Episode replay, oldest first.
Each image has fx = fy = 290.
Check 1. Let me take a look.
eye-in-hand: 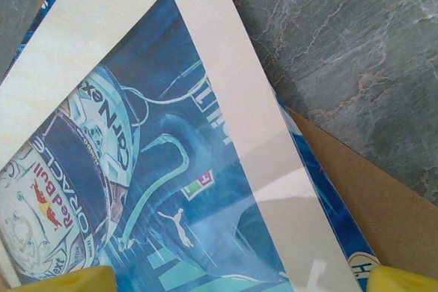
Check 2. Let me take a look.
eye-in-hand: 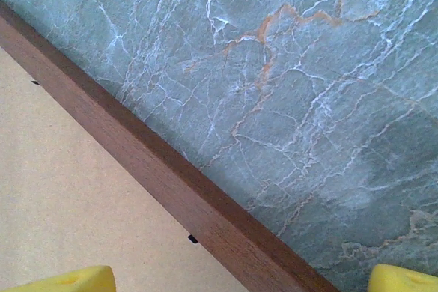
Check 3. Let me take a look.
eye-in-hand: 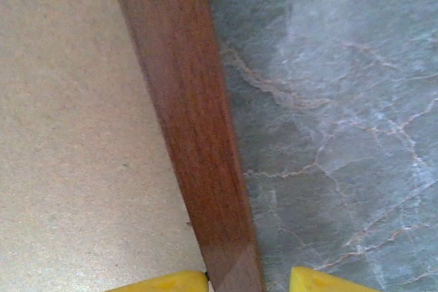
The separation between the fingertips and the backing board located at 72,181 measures 59 millimeters.
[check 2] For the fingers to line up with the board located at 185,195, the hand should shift 21 millimeters to the left.
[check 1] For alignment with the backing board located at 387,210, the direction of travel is right.
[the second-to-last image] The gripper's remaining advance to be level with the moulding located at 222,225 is 15 millimeters.
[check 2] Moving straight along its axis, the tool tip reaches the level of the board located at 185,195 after 26 millimeters.
